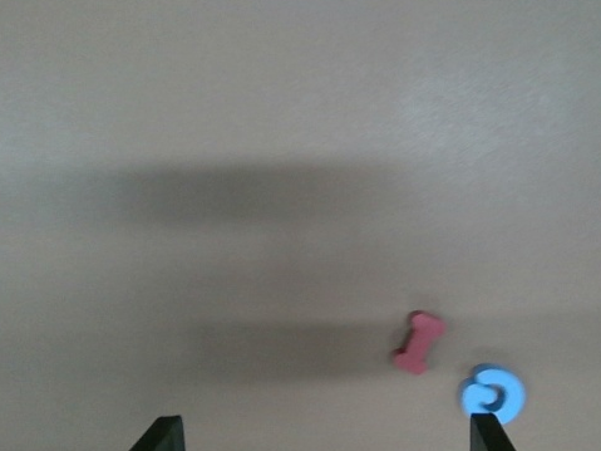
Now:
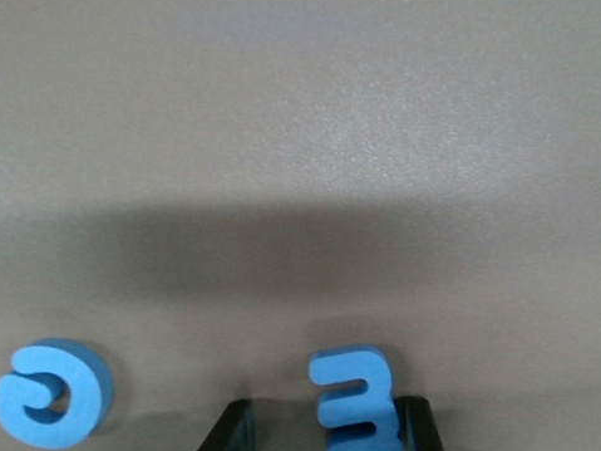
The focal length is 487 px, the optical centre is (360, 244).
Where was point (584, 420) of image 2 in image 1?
out of view
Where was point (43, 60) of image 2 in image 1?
[514, 212]
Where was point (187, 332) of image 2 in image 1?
[570, 365]
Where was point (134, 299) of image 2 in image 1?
[544, 345]
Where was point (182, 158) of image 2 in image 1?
[583, 270]
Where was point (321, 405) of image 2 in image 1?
out of view
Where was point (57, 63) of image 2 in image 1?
[521, 214]
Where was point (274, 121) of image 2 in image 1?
out of view
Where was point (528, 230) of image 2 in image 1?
out of view
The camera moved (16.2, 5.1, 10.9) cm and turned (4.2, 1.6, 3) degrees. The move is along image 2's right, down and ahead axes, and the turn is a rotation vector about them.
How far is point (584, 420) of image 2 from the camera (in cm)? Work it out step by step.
In image 1: out of view, so can't triangulate
Depth: about 15.5 cm
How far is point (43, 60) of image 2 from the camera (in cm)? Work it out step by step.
In image 1: (514, 212)
Lens distortion: small
Corrected for the turn = (514, 212) rotated by (-4.2, -1.6, -3) degrees = (498, 240)
Disparity in x = 498 - 43 = 455 px
Pixels from centre = 498 - 360 = 138 px
Depth = (focal length * move right - pixels from centre * move ahead) / disparity = (487 * 16.2 - 138 * 10.9) / 455 = (7889.4 - 1504.2) / 455 = 6385.2 / 455 = 14.0 cm
